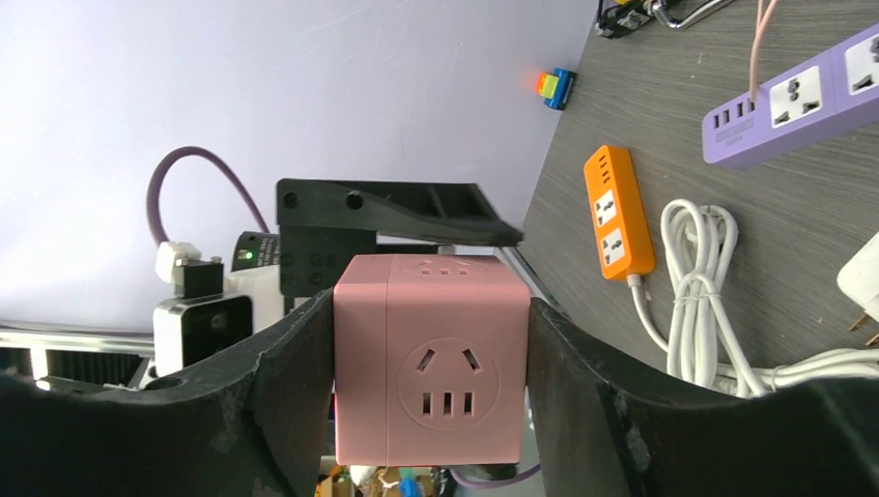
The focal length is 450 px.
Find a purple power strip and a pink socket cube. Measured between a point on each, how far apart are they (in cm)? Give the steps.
Purple power strip: at (803, 111), depth ≈ 31.1 cm
Pink socket cube: at (428, 310), depth ≈ 12.9 cm
Gap across the image ≈ 28.2 cm
Depth gap = 31.1 - 12.9 = 18.2 cm
Straight-line distance = √(gap across the image² + depth gap²) = √(28.2² + 18.2²) = 33.6 cm
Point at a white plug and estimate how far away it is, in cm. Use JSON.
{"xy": [858, 273], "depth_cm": 27.8}
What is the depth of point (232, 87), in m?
0.647
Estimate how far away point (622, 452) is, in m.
0.069
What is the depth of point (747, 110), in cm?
35.1
